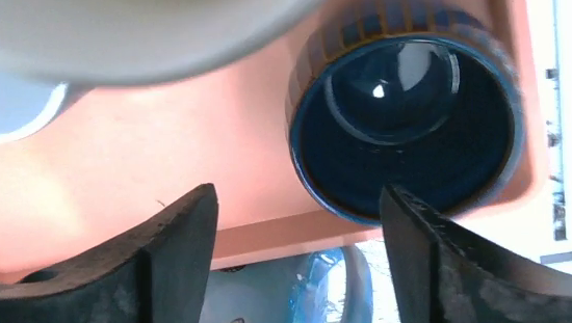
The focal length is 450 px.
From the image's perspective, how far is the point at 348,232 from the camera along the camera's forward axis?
0.226m

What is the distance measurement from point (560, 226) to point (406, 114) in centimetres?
14.9

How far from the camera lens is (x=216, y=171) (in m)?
0.241

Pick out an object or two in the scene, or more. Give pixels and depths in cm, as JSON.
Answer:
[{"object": "mug", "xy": [405, 112], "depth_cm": 20.7}]

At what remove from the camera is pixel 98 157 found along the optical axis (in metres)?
0.246

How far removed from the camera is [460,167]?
0.170m

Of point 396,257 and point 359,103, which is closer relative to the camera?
point 396,257

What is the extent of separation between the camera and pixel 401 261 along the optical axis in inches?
4.58

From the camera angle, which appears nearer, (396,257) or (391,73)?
(396,257)

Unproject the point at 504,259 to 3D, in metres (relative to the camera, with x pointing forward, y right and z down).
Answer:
(0.082, 0.040, 0.018)

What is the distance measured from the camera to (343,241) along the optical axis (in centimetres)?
22.8

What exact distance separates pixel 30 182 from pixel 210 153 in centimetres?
11.1

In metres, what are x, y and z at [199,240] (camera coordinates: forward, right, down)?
(0.122, -0.023, 0.021)

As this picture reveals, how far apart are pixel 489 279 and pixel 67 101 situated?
0.393 feet

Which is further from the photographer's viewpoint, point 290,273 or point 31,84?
point 290,273

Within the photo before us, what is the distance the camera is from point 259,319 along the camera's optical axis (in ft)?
0.739

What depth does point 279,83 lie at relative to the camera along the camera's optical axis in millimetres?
211

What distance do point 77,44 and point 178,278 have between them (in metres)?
0.054
